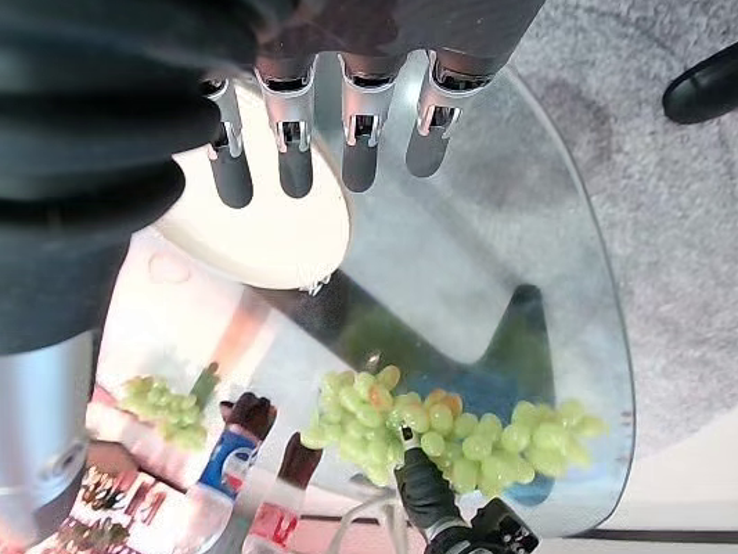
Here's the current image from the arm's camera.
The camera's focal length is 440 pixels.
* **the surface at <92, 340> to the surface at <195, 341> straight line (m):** 0.554
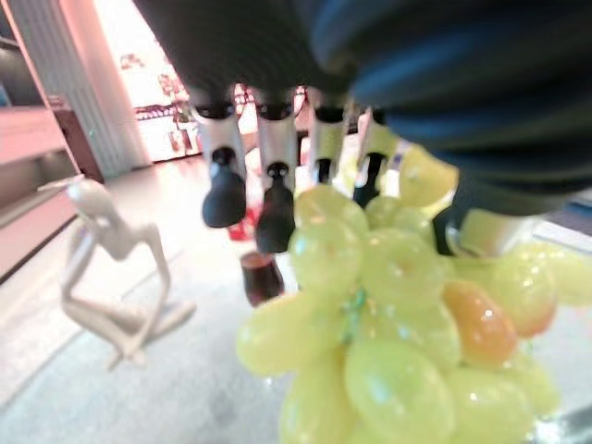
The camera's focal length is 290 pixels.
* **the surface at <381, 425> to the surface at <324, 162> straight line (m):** 0.094
